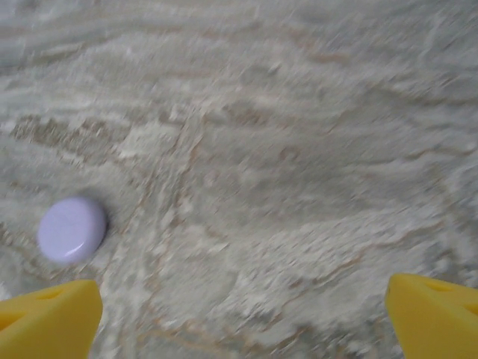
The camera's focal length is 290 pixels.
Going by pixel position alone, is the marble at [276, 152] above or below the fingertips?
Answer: above
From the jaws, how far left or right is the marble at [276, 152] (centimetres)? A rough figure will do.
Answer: 3 centimetres to the right
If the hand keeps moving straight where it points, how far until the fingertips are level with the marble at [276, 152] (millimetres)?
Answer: 140 millimetres
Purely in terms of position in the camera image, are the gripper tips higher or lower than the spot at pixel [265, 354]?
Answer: higher
